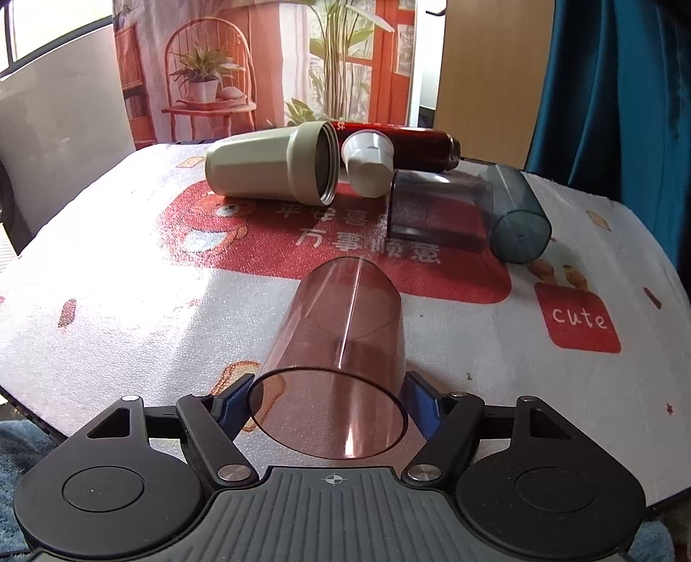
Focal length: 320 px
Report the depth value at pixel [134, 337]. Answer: 8.6 inches
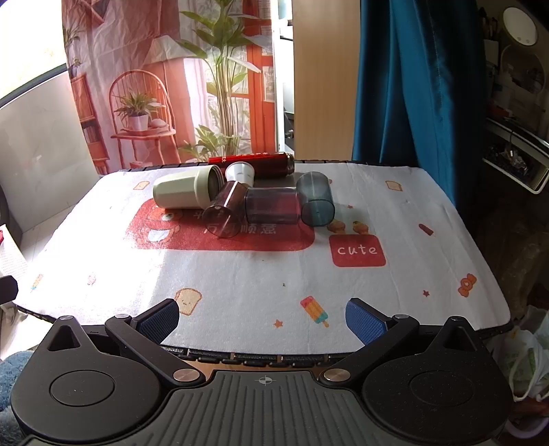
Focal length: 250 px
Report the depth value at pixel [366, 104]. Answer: 23.9 inches
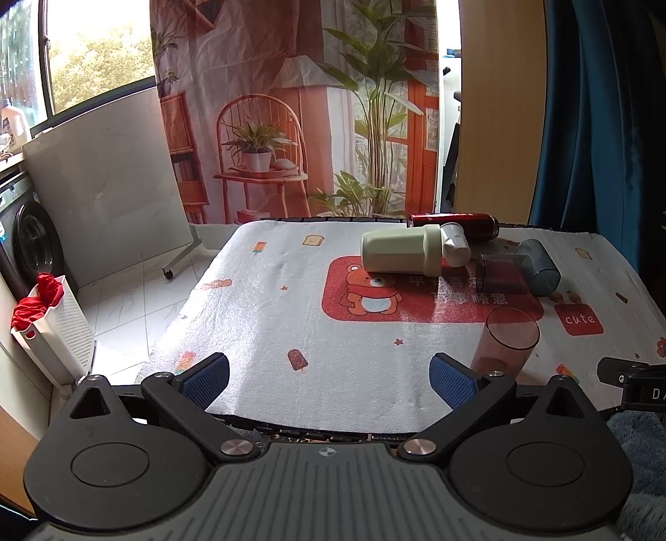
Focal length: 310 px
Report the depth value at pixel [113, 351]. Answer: 43.6 inches
